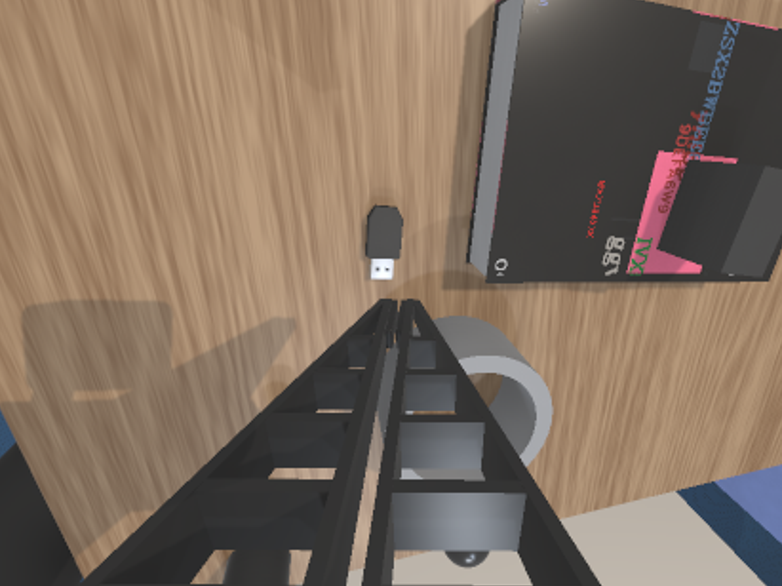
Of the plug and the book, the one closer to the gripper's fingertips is the plug.
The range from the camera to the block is 0.185 meters.
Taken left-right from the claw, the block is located 0.145 meters right.
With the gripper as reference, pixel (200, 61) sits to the left.
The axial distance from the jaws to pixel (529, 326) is 0.119 meters.
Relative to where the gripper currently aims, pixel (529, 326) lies 0.072 meters right and 0.076 meters down.
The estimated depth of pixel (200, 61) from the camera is 0.173 meters.
